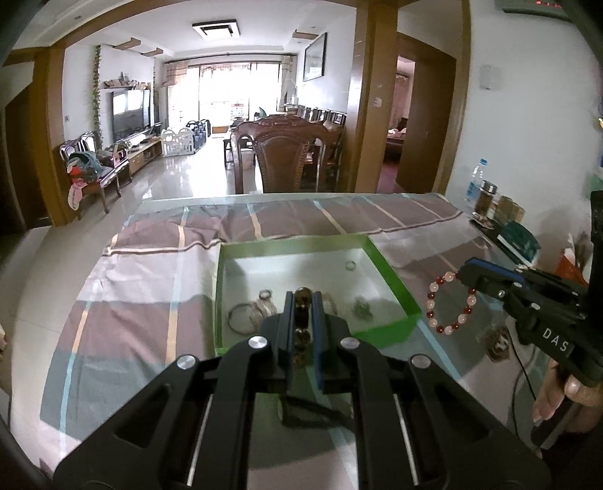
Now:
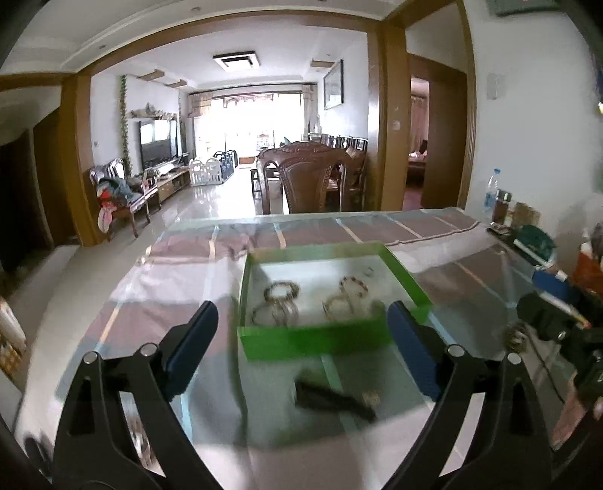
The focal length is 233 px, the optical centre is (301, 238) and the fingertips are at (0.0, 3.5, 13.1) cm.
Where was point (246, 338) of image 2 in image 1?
[223, 348]
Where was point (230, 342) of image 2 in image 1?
[206, 351]
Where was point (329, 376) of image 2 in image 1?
[314, 387]
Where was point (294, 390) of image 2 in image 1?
[280, 406]
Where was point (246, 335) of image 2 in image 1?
[223, 345]
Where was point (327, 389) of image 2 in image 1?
[313, 403]
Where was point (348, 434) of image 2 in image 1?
[339, 450]
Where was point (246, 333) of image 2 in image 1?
[223, 342]
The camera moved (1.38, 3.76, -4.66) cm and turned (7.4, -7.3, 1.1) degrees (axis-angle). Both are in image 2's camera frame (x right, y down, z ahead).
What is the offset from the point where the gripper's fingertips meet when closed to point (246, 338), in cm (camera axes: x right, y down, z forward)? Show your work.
Same point in image 1: (223, 348)
Lens distortion: too large to triangulate
Depth ≈ 26.1 cm
Right of the camera ≈ -6.8 cm
Down from the camera ≈ 12.2 cm
Offset = (right, down, depth) − fingertips = (-6.8, 12.2, 26.1) − (0.0, 3.5, 13.1) = (-6.8, 8.7, 13.0) cm
If I closed now, would that point be between the fingertips? no
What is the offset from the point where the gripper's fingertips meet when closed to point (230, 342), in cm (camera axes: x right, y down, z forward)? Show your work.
Same point in image 1: (206, 351)
Lens distortion: too large to triangulate
Depth ≈ 31.7 cm
Right of the camera ≈ -10.8 cm
Down from the camera ≈ 15.9 cm
Offset = (right, down, depth) − fingertips = (-10.8, 15.9, 31.7) − (0.0, 3.5, 13.1) = (-10.8, 12.4, 18.6) cm
If I closed now, would that point be between the fingertips? no
